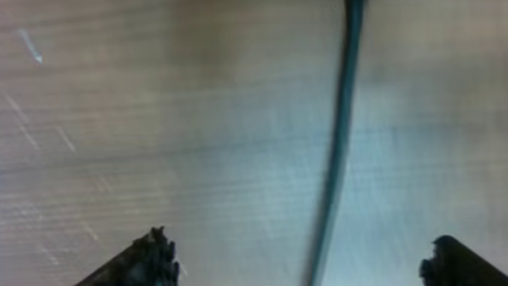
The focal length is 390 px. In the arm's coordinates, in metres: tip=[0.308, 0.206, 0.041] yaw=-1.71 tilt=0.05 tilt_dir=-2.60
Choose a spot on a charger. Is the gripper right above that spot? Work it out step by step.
Charger: pixel (341, 101)
Spot straight below the gripper: (304, 149)
Gap right in the image ~ 0.012 m
Gap up in the image ~ 0.019 m
Image right, in the arm's axes = (cos(yaw), sin(yaw)) = (cos(-1.71), sin(-1.71)) = (-0.139, -0.990)
Image up, in the arm's axes = (-sin(yaw), cos(yaw)) = (0.990, -0.139)
Move = gap right * image right + gap up * image up = 0.012 * (-0.139, -0.990) + 0.019 * (0.990, -0.139) = (0.017, -0.015) m
Target = tip + move = (0.308, 0.206) + (0.017, -0.015) = (0.325, 0.191) m
Distance to move = sqrt(0.017**2 + (-0.015)**2) = 0.023 m
Lined up (within 0.02 m)? 0.023 >= 0.02, so no
